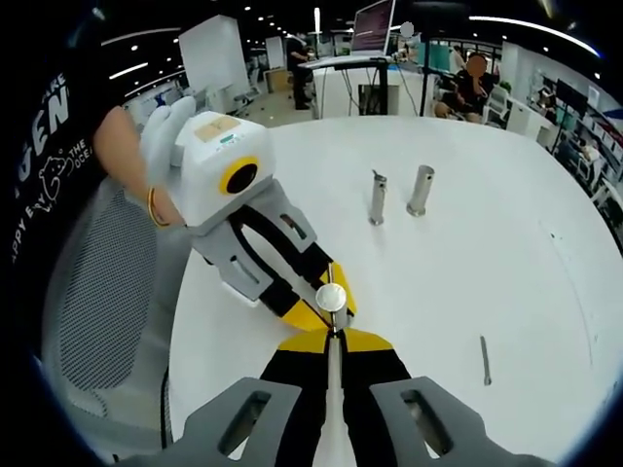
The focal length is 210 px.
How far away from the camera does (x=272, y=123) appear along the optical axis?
2.630 m

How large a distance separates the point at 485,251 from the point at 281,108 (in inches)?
152.99

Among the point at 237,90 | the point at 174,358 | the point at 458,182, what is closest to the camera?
the point at 174,358

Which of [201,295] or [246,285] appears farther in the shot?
[201,295]

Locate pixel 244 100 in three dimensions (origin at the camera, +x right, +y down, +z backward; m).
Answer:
(-1.543, -2.654, -3.138)

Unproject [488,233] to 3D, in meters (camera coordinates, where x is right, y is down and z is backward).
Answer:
(0.219, -0.005, -0.213)

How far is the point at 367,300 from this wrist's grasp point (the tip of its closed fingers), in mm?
69

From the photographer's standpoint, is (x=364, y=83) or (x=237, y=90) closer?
(x=364, y=83)

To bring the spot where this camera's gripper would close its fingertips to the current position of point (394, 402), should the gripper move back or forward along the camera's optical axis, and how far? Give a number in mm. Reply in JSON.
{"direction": "back", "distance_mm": 82}

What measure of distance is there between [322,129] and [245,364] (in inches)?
18.70

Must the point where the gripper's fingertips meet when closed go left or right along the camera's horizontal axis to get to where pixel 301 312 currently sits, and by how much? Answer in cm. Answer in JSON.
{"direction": "left", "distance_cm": 2.0}

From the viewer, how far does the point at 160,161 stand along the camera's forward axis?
0.076m

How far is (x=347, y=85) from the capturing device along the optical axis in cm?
149.1

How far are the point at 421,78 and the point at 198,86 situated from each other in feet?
10.072

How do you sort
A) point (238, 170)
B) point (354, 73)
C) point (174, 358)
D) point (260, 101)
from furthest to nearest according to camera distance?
1. point (260, 101)
2. point (354, 73)
3. point (174, 358)
4. point (238, 170)

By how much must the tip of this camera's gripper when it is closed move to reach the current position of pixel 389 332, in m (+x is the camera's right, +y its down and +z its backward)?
(0.053, 0.021, -0.037)

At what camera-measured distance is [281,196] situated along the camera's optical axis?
0.160 meters

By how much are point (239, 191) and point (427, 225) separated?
21.5cm

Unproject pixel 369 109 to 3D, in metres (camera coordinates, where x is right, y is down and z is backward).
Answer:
(0.493, -1.413, -1.923)

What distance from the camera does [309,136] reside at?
1.386 ft

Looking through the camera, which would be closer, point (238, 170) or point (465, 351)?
point (238, 170)

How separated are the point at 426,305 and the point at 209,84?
3.685 meters

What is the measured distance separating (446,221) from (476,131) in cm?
47.0

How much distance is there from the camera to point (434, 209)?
0.815 ft

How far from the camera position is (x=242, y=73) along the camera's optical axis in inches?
111.13

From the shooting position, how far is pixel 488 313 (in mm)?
153

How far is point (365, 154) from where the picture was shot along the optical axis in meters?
0.350
